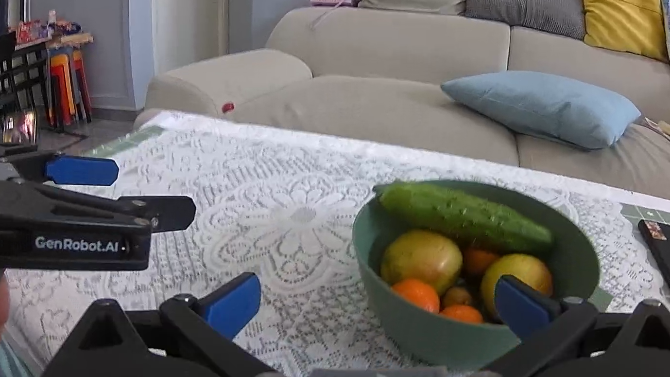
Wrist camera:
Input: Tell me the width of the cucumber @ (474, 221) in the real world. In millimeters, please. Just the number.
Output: 40
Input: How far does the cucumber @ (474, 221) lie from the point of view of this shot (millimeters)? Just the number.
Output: 287
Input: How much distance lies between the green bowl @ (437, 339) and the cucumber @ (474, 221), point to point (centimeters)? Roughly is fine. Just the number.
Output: 11
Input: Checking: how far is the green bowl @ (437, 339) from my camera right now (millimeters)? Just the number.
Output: 203
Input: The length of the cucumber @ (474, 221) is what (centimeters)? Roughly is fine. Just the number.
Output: 17
